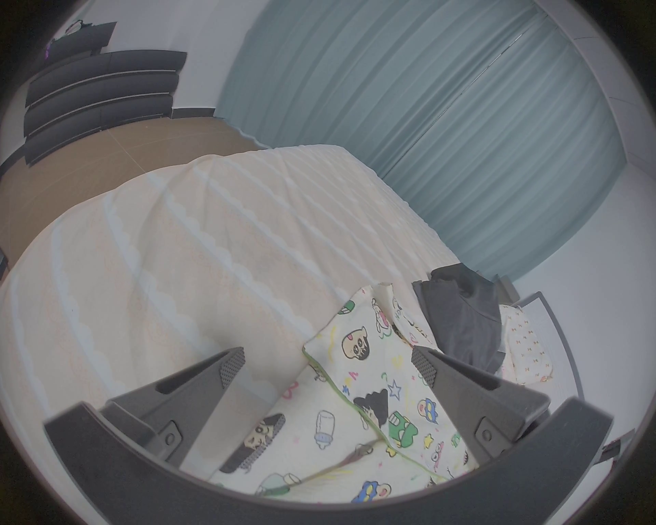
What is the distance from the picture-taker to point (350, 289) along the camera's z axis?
0.830ft

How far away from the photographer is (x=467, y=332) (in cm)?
27.1

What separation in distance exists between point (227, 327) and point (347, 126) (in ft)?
4.61

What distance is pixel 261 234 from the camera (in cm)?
22.1

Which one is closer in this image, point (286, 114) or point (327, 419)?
point (327, 419)

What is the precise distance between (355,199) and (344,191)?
0.04 metres

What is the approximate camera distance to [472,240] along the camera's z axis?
4.041 ft

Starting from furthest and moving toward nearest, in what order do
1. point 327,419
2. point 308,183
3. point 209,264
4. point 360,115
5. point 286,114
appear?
point 286,114, point 360,115, point 308,183, point 209,264, point 327,419

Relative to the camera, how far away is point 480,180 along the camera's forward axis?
3.160 feet

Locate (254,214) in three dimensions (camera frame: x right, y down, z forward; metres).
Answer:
(-0.101, -0.067, 0.234)

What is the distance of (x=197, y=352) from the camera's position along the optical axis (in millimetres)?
111

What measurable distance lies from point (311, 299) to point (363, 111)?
53.13 inches

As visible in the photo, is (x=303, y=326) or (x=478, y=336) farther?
(x=478, y=336)

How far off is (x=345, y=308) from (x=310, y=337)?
0.220 feet

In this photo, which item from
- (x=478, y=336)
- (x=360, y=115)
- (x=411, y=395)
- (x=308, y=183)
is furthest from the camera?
(x=360, y=115)

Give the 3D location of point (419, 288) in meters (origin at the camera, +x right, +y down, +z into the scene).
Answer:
(0.205, 0.059, 0.364)

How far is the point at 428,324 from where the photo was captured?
31.9 cm

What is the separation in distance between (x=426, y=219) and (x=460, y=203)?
297 millimetres

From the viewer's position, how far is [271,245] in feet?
0.72

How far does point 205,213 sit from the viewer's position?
18.7 centimetres

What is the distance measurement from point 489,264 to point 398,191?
1.13m

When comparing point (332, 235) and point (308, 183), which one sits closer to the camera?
point (332, 235)

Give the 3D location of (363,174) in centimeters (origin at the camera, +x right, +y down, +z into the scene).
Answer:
(15.8, -38.1, 72.1)
